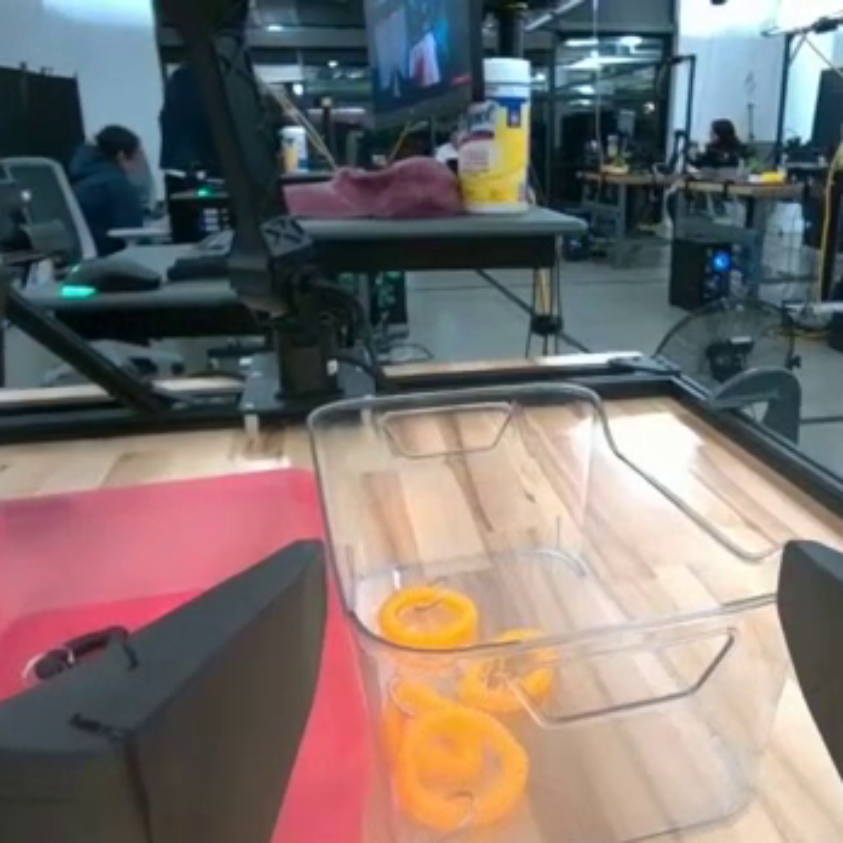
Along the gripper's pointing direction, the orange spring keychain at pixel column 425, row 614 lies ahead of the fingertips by 25 cm.
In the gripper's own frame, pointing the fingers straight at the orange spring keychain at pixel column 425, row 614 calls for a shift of 4 cm to the left and 17 cm down.
